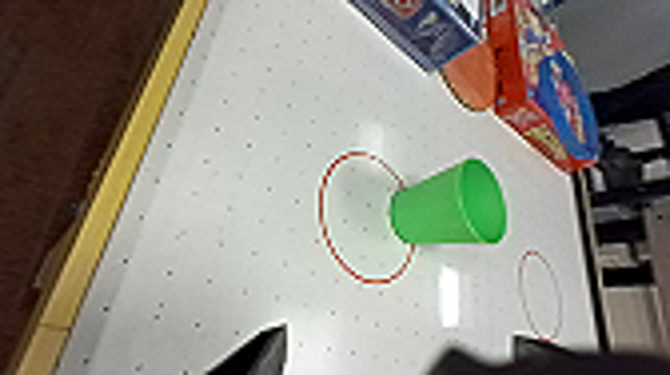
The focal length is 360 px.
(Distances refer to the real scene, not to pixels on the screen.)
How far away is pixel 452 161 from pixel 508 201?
0.462 ft

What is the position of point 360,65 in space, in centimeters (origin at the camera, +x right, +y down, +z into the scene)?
(2.9, -13.4, 39.9)

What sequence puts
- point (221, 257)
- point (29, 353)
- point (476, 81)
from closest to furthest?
1. point (29, 353)
2. point (221, 257)
3. point (476, 81)

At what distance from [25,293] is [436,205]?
87.3cm

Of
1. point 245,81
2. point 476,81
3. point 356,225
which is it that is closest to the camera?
point 245,81

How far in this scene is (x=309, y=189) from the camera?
1.013 ft

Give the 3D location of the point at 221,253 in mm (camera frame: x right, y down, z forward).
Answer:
(-77, 45, 246)

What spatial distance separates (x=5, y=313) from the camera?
723 millimetres

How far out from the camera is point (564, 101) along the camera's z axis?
671 millimetres

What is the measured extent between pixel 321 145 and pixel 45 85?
88.7 cm

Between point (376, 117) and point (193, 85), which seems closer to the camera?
point (193, 85)

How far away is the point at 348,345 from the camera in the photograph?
0.294 meters

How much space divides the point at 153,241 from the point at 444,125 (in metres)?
0.382

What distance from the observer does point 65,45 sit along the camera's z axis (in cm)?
91.4

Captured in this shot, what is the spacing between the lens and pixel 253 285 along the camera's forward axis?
25.5 centimetres

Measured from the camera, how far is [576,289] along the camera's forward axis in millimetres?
620

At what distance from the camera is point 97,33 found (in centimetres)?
96.9

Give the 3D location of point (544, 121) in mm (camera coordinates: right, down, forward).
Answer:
(340, -107, 588)

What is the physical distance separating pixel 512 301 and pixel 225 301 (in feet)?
1.287

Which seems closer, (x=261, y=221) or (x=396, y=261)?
(x=261, y=221)

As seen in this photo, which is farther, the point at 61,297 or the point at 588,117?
the point at 588,117

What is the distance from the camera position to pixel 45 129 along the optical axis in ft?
2.761

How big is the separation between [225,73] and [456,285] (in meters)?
0.324
